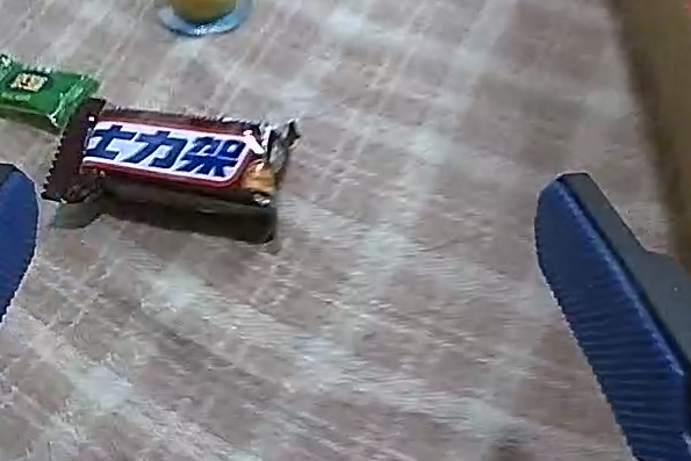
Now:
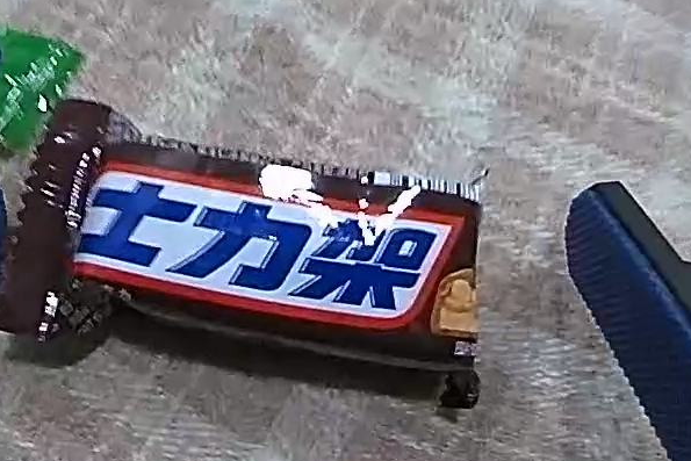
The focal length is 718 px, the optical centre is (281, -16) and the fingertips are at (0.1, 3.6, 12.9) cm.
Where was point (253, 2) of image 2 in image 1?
[188, 49]
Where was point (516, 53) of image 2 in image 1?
[334, 67]
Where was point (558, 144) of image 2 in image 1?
[352, 114]
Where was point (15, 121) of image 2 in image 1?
[62, 113]
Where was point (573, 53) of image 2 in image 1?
[370, 65]
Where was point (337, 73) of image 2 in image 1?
[229, 83]
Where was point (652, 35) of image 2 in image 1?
[429, 51]
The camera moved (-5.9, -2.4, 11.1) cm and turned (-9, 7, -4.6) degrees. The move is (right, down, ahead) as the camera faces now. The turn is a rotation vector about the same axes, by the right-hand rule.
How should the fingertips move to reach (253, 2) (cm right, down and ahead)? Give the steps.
Match in image 1: (188, 49)
Lens distortion: small
Corrected for the turn = (188, 49) rotated by (9, -7, 4.6) degrees = (96, -75)
Disparity in x = 96 - 253 = -157 px
Pixels from centre = 96 - 281 = -185 px
Depth = (focal length · move right - pixels from centre · move ahead) / disparity = (718 · (-5.9) - (-185) · 11.1) / (-157) = (-4236.2 - (-2053.5)) / (-157) = -2182.7 / (-157) = 13.9 cm
Right of the camera = (x - centre x) · depth / focal length = (253 - 281) · 13.9 / 718 = -0.5 cm
Down from the camera = (y - centre y) · depth / focal length = (2 - (-16)) · 13.9 / 718 = 0.3 cm
From the fingertips = (right, down, depth) - fingertips = (-0.5, 0.3, 13.9) - (0.1, 3.6, 12.9) = (-0.6, -3.3, 1.0) cm
Between the fingers? no
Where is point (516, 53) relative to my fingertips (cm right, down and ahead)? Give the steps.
Match in image 1: (334, 67)
Lens distortion: small
Corrected for the turn = (334, 67) rotated by (9, -7, 4.6) degrees = (244, -46)
Disparity in x = 244 - 516 = -272 px
Pixels from centre = 244 - 281 = -37 px
Depth = (focal length · move right - pixels from centre · move ahead) / disparity = (718 · (-5.9) - (-37) · 11.1) / (-272) = (-4236.2 - (-410.7)) / (-272) = -3825.5 / (-272) = 14.1 cm
Right of the camera ≈ 4.8 cm
Down from the camera ≈ 1.4 cm
From the fingertips = (right, down, depth) - fingertips = (4.8, 1.4, 14.1) - (0.1, 3.6, 12.9) = (4.7, -2.2, 1.2) cm
Between the fingers? no
